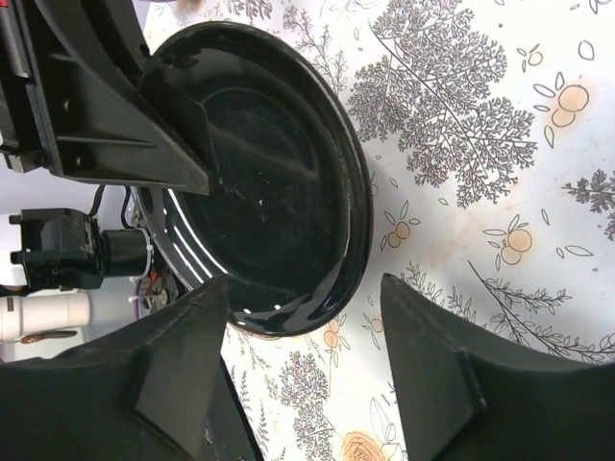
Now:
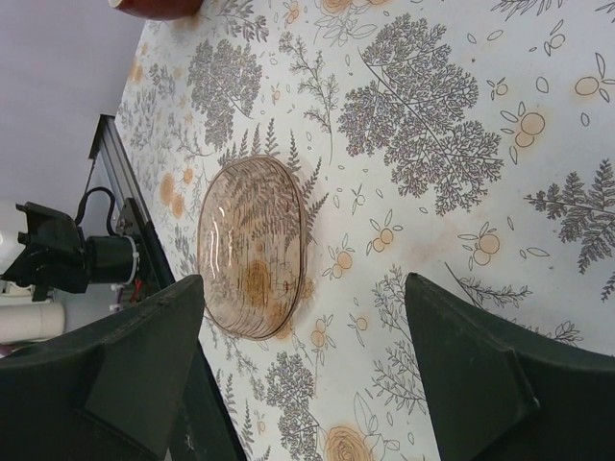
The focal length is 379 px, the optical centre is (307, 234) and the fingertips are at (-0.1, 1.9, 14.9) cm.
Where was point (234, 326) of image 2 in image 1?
[247, 321]
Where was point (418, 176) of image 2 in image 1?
[437, 163]
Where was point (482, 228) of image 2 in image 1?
[512, 222]
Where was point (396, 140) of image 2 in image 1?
[411, 123]
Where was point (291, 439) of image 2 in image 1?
[306, 441]
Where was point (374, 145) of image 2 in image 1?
[387, 129]
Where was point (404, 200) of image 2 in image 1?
[421, 190]
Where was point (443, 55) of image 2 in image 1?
[465, 21]
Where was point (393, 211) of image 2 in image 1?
[409, 203]
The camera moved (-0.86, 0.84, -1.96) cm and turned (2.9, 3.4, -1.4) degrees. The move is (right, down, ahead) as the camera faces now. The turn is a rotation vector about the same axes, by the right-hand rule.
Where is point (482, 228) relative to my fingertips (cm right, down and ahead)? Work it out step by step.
Same point in image 1: (512, 222)
Lens distortion: small
With the camera's turn undone = (512, 222) rotated by (-2.9, -3.4, 1.4) degrees = (484, 246)
Parallax in y = 246 - 228 = 18 px
Pixels from centre = 246 - 234 = 12 px
Depth = (focal length · move down - pixels from centre · move ahead) / parallax = (379 · 0.84 - 12 · (-1.96)) / 18 = (318.36 - (-23.52)) / 18 = 341.88 / 18 = 19.0 cm
Right of the camera = (x - centre x) · depth / focal length = (482 - 307) · 19.0 / 379 = 8.8 cm
Down from the camera = (y - centre y) · depth / focal length = (228 - 234) · 19.0 / 379 = -0.3 cm
Offset = (right, down, depth) - fingertips = (8.8, -0.3, 19.0) - (-0.1, 1.9, 14.9) = (8.9, -2.2, 4.1) cm
Would the fingertips close on that exact spot? no
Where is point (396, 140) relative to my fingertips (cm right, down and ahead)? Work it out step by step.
Same point in image 1: (411, 123)
Lens distortion: small
With the camera's turn undone = (411, 123) rotated by (-2.9, -3.4, 1.4) degrees = (388, 147)
Parallax in x = 388 - 396 = -8 px, too small to triangulate
Depth by eye ≈ 23.0 cm
Right of the camera = (x - centre x) · depth / focal length = (396 - 307) · 23.0 / 379 = 5.4 cm
Down from the camera = (y - centre y) · depth / focal length = (140 - 234) · 23.0 / 379 = -5.7 cm
Offset = (right, down, depth) - fingertips = (5.4, -5.7, 23.0) - (-0.1, 1.9, 14.9) = (5.5, -7.6, 8.1) cm
Would the fingertips close on that exact spot? no
